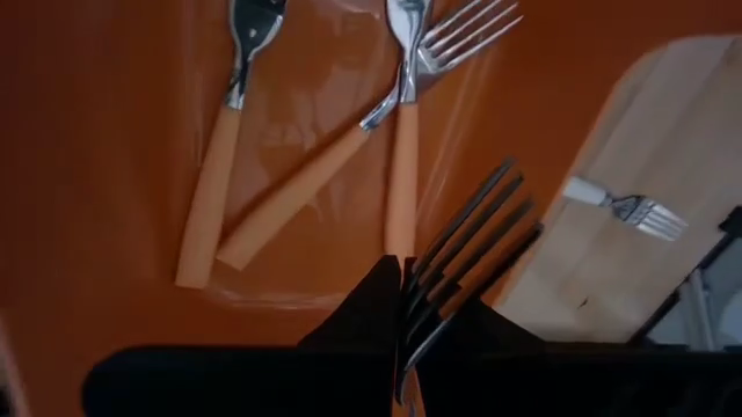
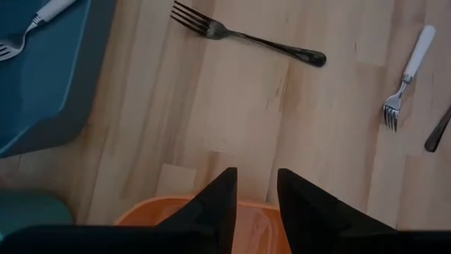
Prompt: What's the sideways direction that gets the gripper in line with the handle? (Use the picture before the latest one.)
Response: left

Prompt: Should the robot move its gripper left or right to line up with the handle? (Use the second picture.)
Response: right

